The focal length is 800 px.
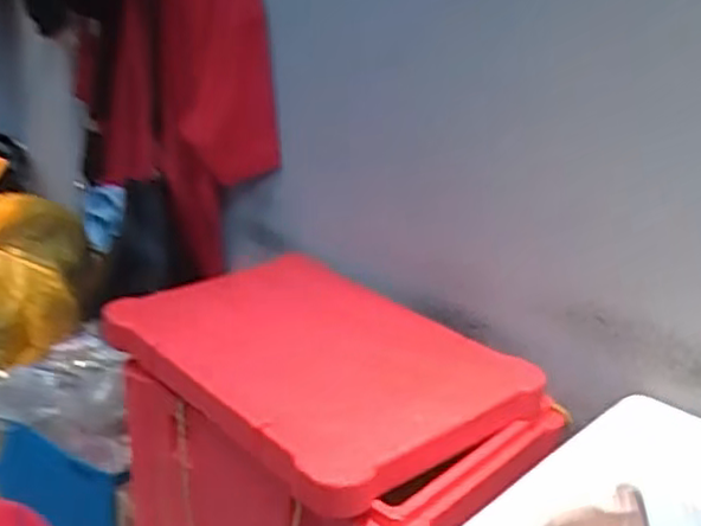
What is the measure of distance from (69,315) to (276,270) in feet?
1.56

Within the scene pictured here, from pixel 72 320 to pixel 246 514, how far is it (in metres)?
0.62

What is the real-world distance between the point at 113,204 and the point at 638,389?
79.5cm

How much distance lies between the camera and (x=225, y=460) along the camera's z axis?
0.77m

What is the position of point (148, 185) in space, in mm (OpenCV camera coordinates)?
(-287, -110, 1139)

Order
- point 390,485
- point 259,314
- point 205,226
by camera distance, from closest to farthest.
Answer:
1. point 390,485
2. point 259,314
3. point 205,226

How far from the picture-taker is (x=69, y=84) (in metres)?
1.24

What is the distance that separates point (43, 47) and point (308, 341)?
755 mm

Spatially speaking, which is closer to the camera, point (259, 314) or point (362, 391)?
point (362, 391)

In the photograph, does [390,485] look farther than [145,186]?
No

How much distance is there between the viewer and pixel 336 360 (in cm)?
80.3

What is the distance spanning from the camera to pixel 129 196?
1.17 metres

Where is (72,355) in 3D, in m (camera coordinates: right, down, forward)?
(-0.419, 0.140, 1.206)

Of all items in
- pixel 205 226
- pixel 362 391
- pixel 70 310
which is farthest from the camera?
pixel 70 310

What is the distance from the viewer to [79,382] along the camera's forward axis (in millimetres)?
1186

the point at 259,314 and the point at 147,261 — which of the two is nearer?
the point at 259,314

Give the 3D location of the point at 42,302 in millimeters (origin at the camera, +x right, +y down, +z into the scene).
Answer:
(-474, 61, 1229)

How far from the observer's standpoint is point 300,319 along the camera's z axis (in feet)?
2.83

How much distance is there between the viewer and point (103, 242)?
125.5cm

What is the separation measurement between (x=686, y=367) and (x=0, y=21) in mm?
1186

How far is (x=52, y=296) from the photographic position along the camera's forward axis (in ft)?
4.21

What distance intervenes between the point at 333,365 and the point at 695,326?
1.111ft

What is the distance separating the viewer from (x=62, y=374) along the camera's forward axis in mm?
1181
